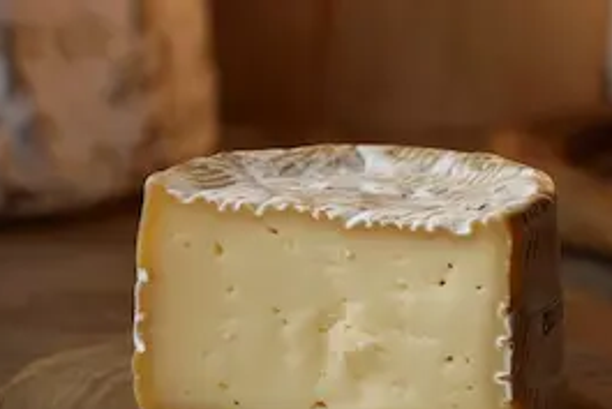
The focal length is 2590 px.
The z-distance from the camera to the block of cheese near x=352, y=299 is 734mm.
